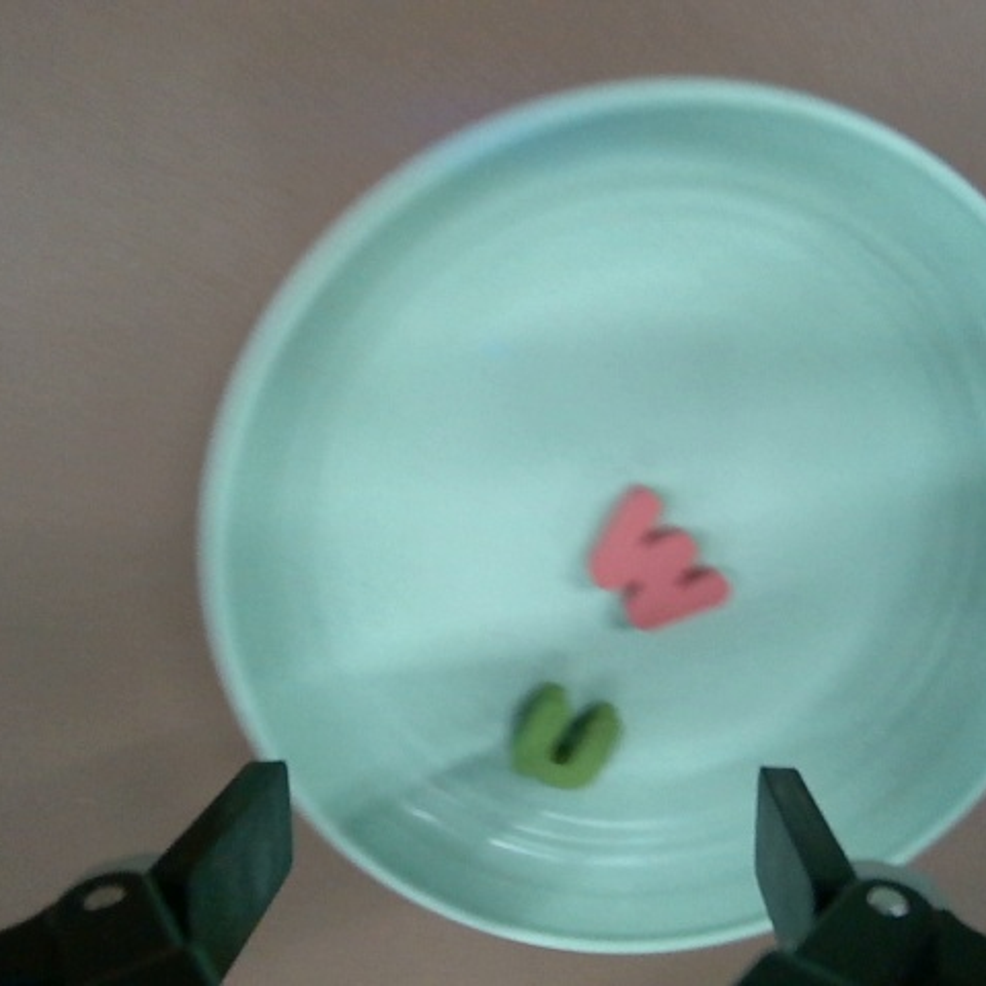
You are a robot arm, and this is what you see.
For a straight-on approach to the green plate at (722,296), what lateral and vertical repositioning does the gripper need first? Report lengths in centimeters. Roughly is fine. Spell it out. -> Right four centimetres and up ten centimetres.
